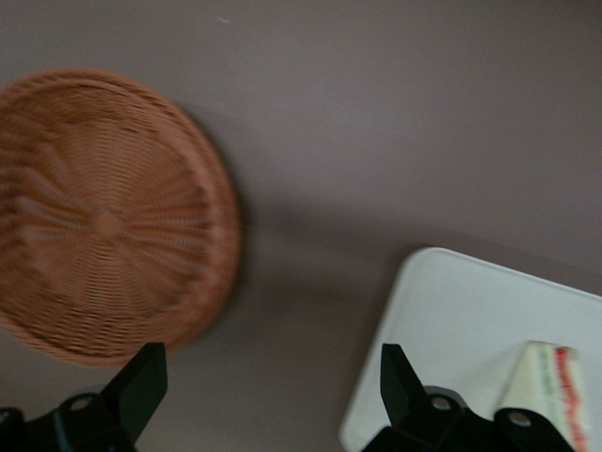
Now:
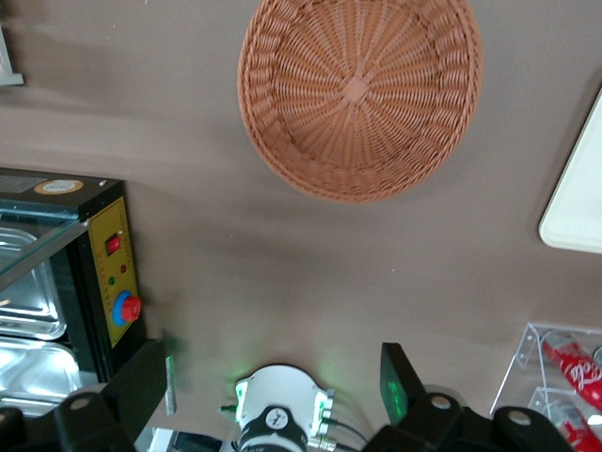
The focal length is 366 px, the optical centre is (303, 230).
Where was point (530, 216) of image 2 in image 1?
[329, 413]
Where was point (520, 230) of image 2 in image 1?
[319, 429]
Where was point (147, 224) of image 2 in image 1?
out of view
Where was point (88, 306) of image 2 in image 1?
out of view
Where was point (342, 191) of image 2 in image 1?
[71, 348]
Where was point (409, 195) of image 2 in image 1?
[180, 360]
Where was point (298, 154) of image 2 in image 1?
[36, 289]
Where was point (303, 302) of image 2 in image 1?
out of view
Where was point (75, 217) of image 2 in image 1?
out of view
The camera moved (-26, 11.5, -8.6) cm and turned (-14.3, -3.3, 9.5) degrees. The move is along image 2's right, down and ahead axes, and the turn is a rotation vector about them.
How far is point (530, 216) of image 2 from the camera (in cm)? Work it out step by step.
Match in image 1: (329, 413)
Lens distortion: small
With the camera's turn undone = (329, 413) rotated by (14.3, 3.3, -9.5) degrees = (368, 303)
Disparity in x = 368 − 530 = -162 px
Pixels from centre = 368 − 303 = 65 px
Depth = (focal length × move right − pixels from centre × move ahead) / disparity = (366 × (-26) − 65 × (-8.6)) / (-162) = (-9516 − (-559)) / (-162) = -8957 / (-162) = 55.3 cm
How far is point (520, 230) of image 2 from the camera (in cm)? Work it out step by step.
Match in image 1: (319, 429)
Lens distortion: small
With the camera's turn undone = (319, 429) rotated by (14.3, 3.3, -9.5) degrees = (360, 318)
Disparity in x = 360 − 520 = -160 px
Pixels from centre = 360 − 303 = 57 px
Depth = (focal length × move right − pixels from centre × move ahead) / disparity = (366 × (-26) − 57 × (-8.6)) / (-160) = (-9516 − (-490.2)) / (-160) = -9025.8 / (-160) = 56.4 cm
